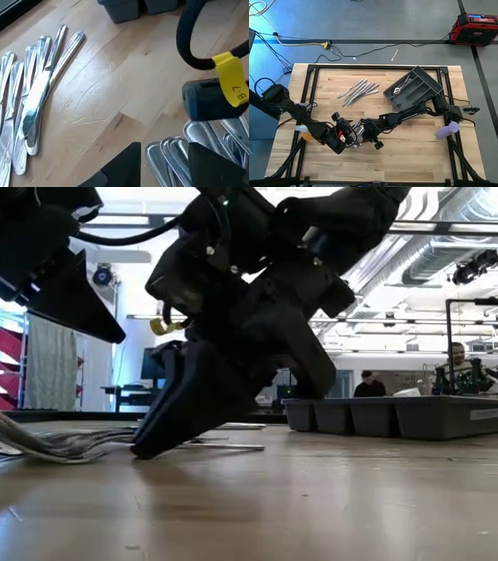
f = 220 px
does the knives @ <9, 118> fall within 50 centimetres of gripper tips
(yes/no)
yes
